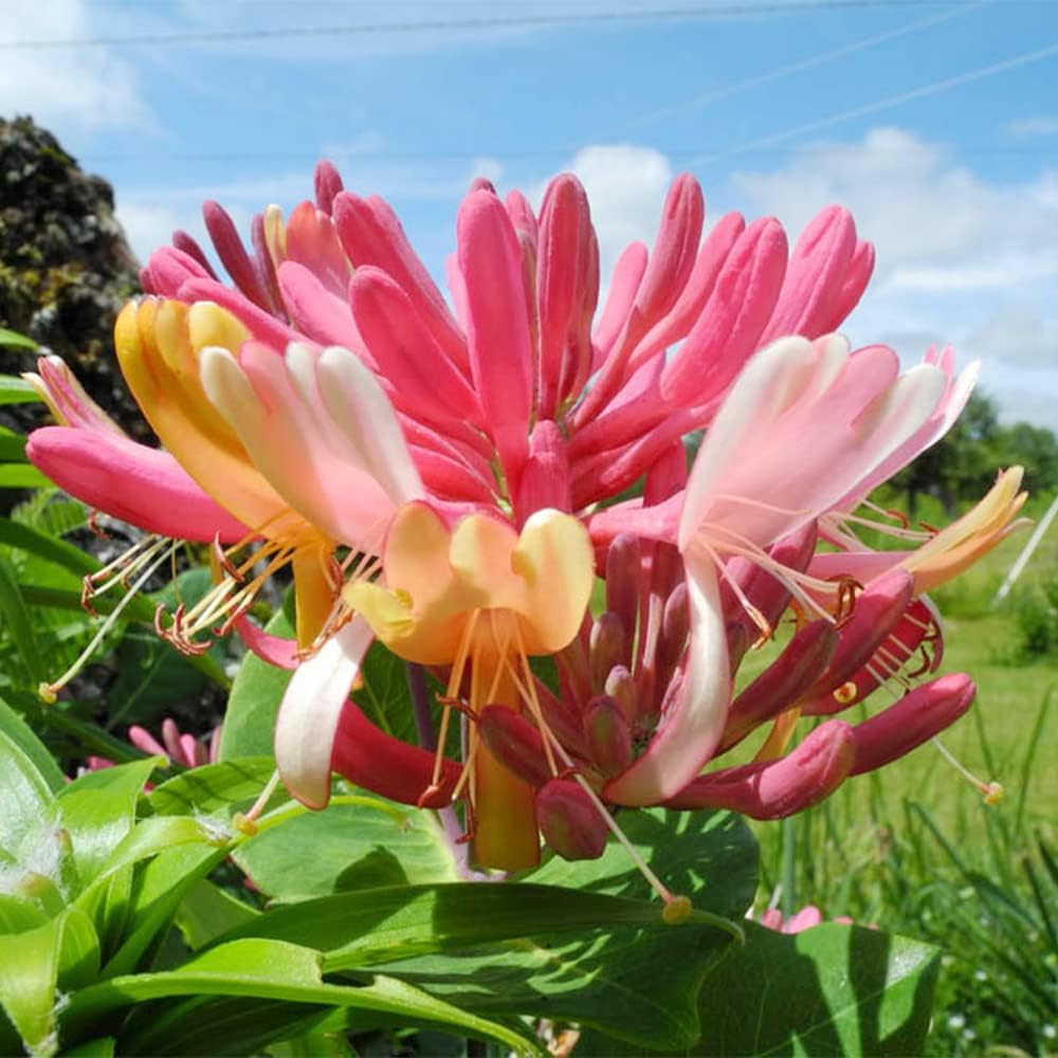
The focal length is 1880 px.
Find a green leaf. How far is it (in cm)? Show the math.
Position in the image: (443, 920)
Opposite edges: (236, 929), (710, 925)
Apparent span = sqrt((710 - 236)^2 + (929 - 925)^2) = 474 px
Real span ≈ 4.4 cm
Depth = focal length * real span / apparent span = 1880 * 4.4 / 474 = 17.5 cm
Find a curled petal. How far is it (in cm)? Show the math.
Position in the image: (688, 708)
Opposite edges: (654, 803), (711, 564)
Apparent span = sqrt((711 - 654)^2 + (803 - 564)^2) = 246 px
Real span ≈ 2.1 cm
Depth = focal length * real span / apparent span = 1880 * 2.1 / 246 = 16.0 cm
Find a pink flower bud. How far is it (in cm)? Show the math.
Position in the image: (778, 778)
Opposite edges: (666, 805), (854, 752)
Apparent span = sqrt((854 - 666)^2 + (805 - 752)^2) = 195 px
Real span ≈ 1.8 cm
Depth = focal length * real span / apparent span = 1880 * 1.8 / 195 = 17.4 cm
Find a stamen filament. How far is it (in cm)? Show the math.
Position in the image: (103, 630)
Opposite edges: (46, 701), (175, 543)
Apparent span = sqrt((175 - 46)^2 + (701 - 543)^2) = 204 px
Real span ≈ 2.0 cm
Depth = focal length * real span / apparent span = 1880 * 2.0 / 204 = 18.4 cm
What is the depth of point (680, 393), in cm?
18.6
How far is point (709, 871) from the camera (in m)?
0.204
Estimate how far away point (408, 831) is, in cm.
21.6
